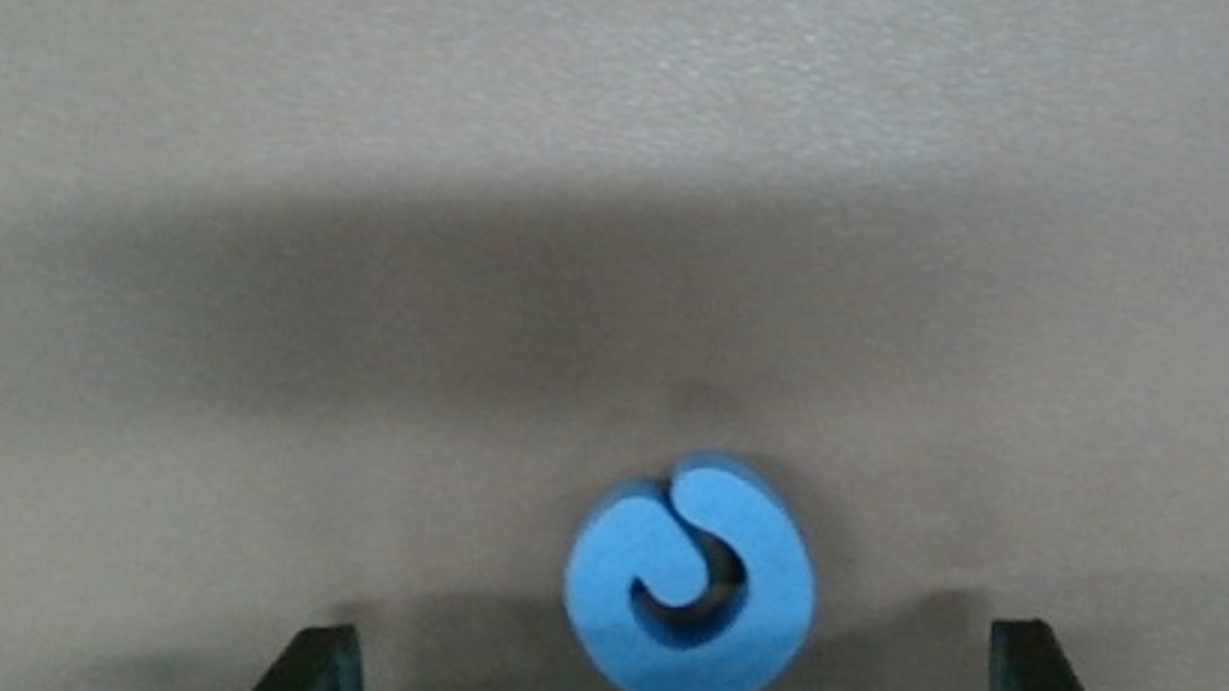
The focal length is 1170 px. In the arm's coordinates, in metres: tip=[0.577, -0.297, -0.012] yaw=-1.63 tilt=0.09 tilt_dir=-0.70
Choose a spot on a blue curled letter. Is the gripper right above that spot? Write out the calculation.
Blue curled letter: at (638, 545)
Spot straight below the gripper: (678, 650)
Error right in the picture ≈ -0.004 m
Error up in the picture ≈ 0.021 m
Picture right, in the arm's axes = (cos(yaw), sin(yaw)) = (cos(-1.63), sin(-1.63)) = (-0.059, -0.998)
Picture up, in the arm's axes = (-sin(yaw), cos(yaw)) = (0.998, -0.059)
Move = error right × picture right + error up × picture up = -0.004 × (-0.059, -0.998) + 0.021 × (0.998, -0.059) = (0.021, 0.003) m
New position = tip + move = (0.577, -0.297) + (0.021, 0.003) = (0.598, -0.294) m
Length of the move = √(0.021² + 0.003²) = 0.021 m
Lined up (within 0.02 m)? 0.021 ≥ 0.02, so no
